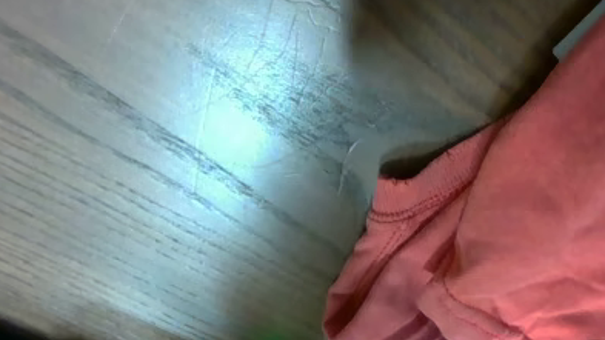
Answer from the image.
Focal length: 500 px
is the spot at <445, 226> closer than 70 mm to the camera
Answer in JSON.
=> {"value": false}
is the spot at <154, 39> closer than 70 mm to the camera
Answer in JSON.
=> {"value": false}
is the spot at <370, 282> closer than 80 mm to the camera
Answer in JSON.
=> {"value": false}
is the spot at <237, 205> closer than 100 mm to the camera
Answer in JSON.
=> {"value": false}
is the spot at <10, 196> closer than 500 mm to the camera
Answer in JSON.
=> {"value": true}
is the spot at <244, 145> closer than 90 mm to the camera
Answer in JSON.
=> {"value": false}
